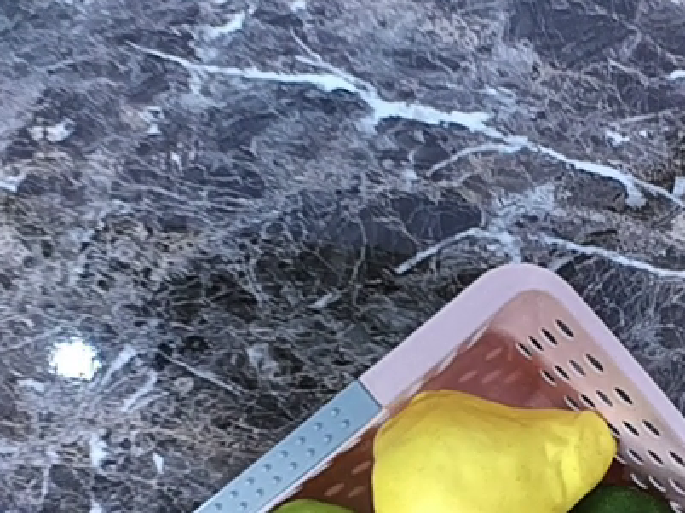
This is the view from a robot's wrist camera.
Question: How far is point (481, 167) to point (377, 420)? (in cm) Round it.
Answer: 14 cm.

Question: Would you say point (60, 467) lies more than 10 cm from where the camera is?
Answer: Yes.

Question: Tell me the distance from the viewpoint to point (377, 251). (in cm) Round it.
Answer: 26 cm.

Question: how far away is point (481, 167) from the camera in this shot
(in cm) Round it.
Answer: 27 cm.

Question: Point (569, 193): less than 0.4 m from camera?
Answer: Yes.

